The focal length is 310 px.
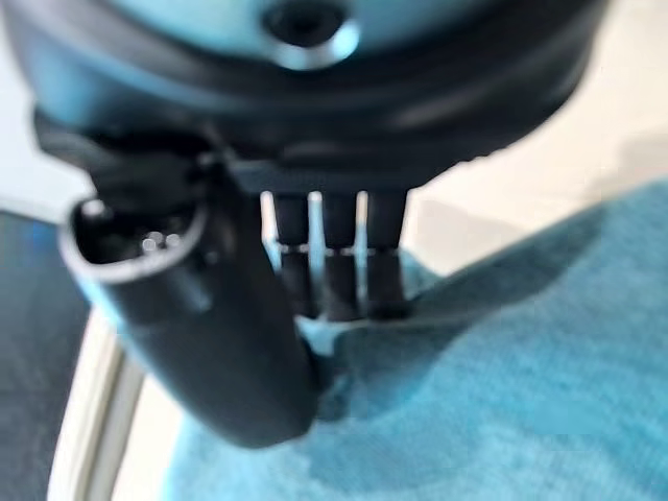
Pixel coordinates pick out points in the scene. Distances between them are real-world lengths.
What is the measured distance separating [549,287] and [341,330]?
0.076m

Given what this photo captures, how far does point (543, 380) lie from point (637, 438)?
0.088 feet

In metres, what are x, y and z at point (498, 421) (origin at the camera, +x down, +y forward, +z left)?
(0.053, 0.105, -0.055)

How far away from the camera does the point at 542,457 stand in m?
0.097

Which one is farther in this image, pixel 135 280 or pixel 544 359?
pixel 544 359

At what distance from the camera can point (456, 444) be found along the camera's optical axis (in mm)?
107

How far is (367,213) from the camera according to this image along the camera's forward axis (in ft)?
0.370

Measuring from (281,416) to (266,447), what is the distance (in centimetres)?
1.5

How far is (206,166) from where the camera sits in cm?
6.2

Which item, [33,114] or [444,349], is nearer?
[33,114]

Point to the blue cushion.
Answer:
[502, 407]

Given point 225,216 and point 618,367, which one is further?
point 618,367

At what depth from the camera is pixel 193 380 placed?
7.0 cm

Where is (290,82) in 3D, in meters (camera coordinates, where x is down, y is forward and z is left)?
(-0.026, 0.046, 0.006)

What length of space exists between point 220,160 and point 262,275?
1.01 inches

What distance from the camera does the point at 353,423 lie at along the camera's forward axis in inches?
4.36

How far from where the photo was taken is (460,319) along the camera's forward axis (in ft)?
0.373

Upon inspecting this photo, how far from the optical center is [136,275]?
0.178 ft
